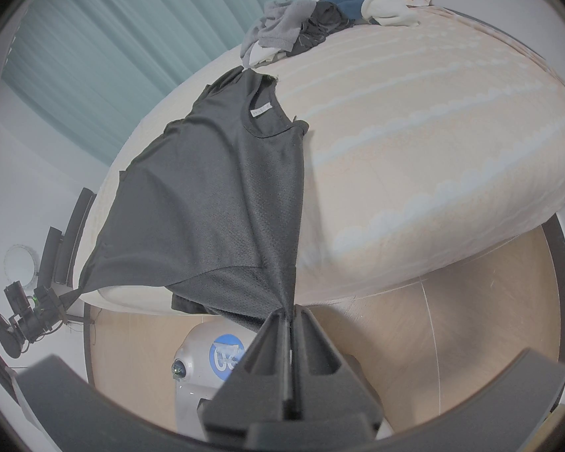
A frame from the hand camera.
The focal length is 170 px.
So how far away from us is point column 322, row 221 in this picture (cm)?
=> Approximately 12.7cm
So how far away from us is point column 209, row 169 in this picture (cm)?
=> Approximately 19.7cm
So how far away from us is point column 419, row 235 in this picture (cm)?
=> Approximately 10.5cm
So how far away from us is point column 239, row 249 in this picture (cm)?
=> Approximately 14.5cm
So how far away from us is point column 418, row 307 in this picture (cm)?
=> Approximately 37.7cm
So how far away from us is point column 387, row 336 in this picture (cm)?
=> Approximately 39.7cm
